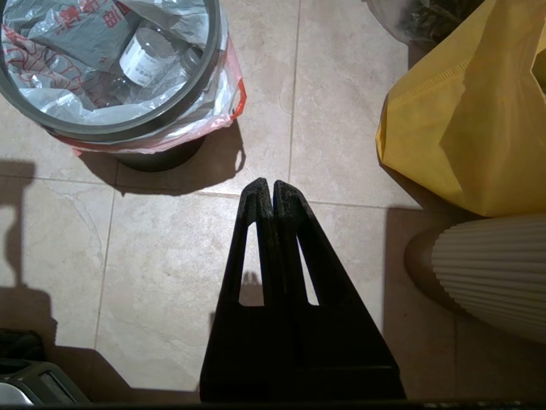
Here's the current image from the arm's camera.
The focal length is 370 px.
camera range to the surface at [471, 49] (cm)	46.0
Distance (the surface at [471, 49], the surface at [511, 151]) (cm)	13.3
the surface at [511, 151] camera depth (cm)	43.6
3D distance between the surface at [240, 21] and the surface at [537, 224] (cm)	56.3
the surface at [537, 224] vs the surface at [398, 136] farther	surface at [398, 136]
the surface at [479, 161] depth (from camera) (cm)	51.0
